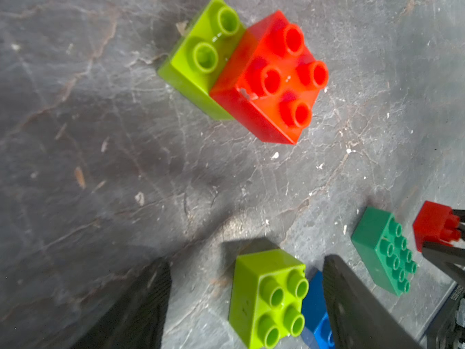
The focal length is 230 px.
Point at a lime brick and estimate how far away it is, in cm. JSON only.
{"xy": [269, 297], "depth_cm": 10.0}
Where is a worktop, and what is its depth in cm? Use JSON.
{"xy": [53, 118], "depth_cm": 7.5}
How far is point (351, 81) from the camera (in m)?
0.169
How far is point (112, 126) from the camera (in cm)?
8.5
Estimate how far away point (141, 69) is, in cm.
8.9
